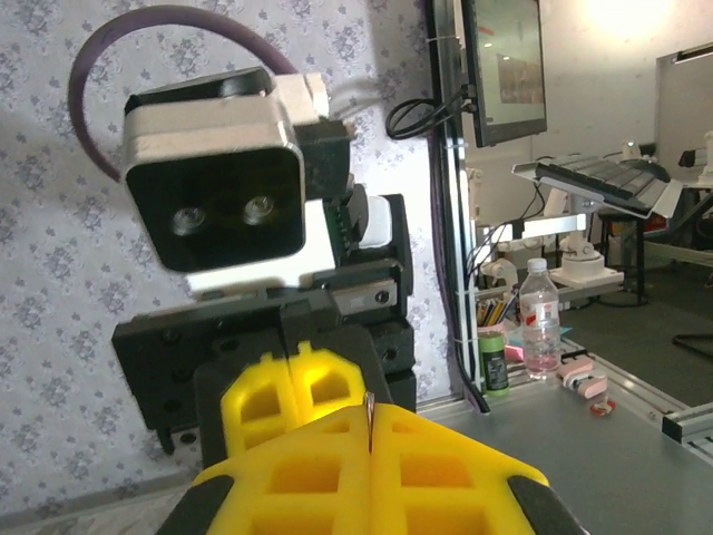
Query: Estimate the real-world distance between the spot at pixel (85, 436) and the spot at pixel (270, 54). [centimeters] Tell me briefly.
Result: Just about 74.6 cm.
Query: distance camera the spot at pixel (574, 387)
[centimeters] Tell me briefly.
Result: Roughly 76.7 cm.
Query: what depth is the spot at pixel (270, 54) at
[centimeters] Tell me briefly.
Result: Depth: 17.0 cm.
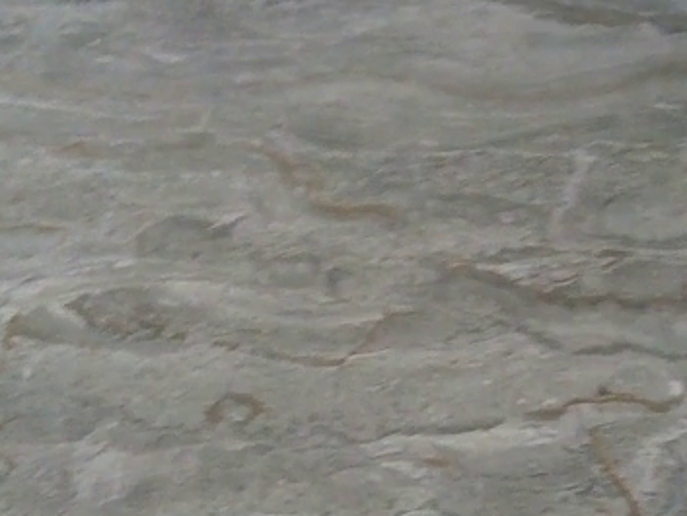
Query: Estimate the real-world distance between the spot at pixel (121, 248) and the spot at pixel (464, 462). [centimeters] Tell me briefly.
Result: Just about 13.6 cm.
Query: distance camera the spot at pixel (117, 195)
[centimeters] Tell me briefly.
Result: Roughly 28.4 cm.
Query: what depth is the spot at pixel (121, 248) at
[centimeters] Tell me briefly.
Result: Depth: 26.2 cm.
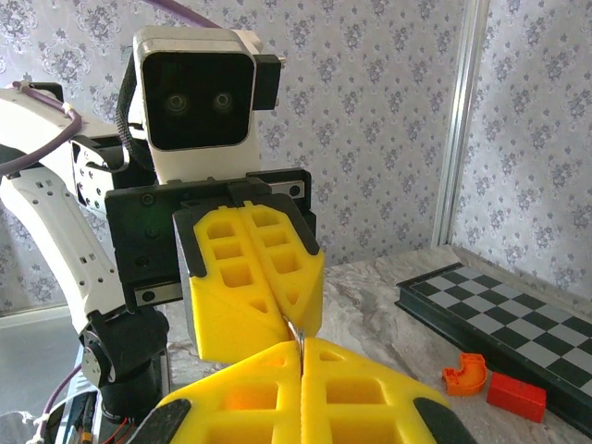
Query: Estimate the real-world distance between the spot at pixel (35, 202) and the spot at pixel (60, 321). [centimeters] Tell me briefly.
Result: Just about 33.4 cm.
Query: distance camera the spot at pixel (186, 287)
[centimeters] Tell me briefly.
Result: Roughly 12.9 cm.
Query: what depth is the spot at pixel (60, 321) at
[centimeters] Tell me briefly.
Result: Depth: 63.3 cm.
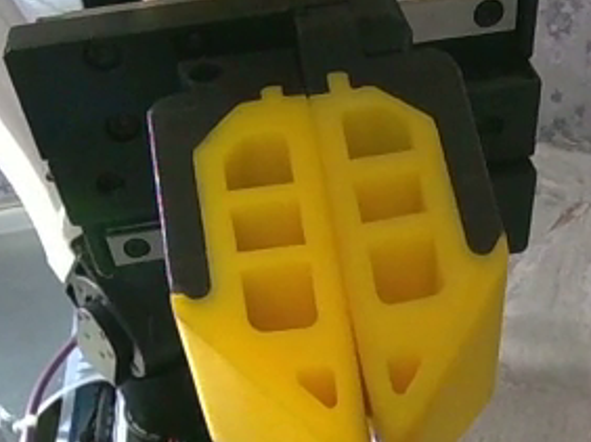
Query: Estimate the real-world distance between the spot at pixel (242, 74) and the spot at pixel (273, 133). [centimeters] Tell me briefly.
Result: Just about 1.7 cm.
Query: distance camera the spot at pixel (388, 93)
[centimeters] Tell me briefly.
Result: Roughly 13.5 cm.
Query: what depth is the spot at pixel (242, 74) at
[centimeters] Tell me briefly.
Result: Depth: 14.3 cm.
